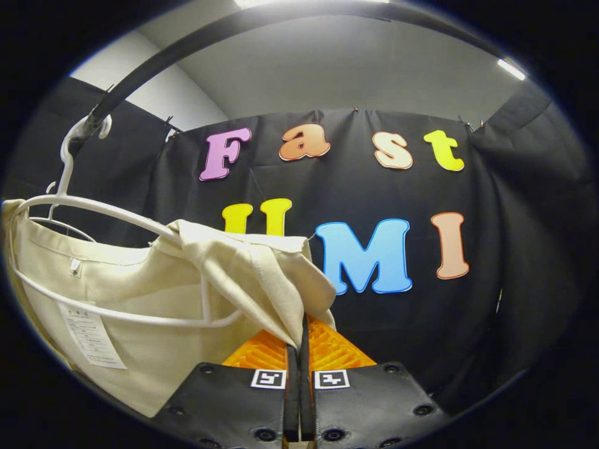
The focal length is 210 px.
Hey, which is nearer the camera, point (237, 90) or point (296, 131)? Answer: point (296, 131)
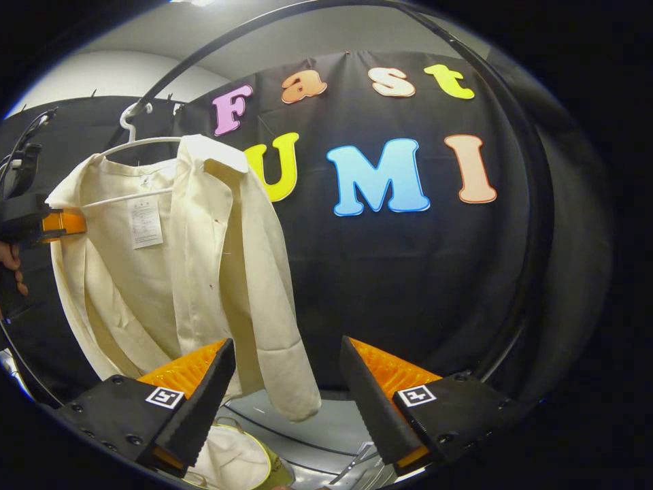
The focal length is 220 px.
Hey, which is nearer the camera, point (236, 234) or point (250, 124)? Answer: point (236, 234)
